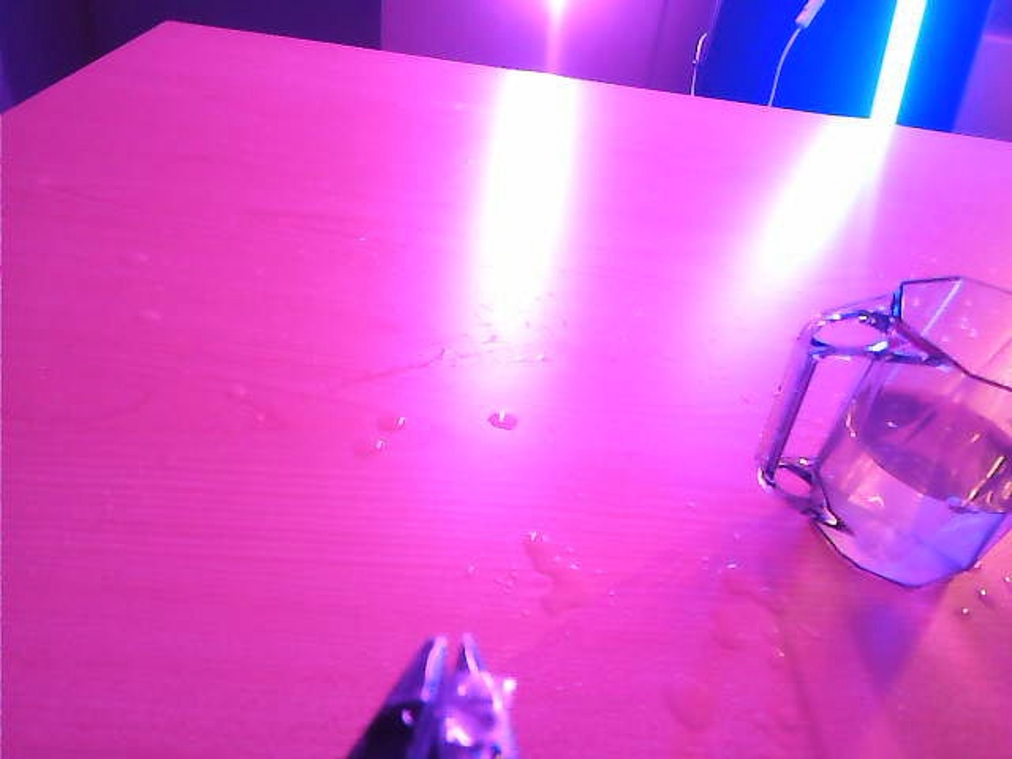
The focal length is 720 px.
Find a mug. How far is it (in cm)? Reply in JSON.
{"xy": [905, 483], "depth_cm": 25.8}
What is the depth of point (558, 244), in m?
0.482
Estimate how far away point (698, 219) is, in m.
0.542
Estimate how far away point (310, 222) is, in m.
0.461
